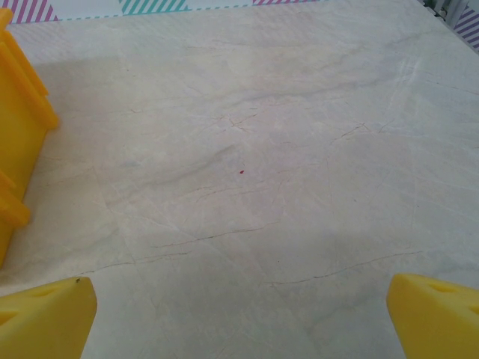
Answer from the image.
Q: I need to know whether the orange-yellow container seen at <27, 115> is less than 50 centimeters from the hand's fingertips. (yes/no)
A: yes
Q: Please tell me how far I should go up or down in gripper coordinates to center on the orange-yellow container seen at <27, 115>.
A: up 2.3 centimeters
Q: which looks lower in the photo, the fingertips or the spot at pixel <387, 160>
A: the fingertips
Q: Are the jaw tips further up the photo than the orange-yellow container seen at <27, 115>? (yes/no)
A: no
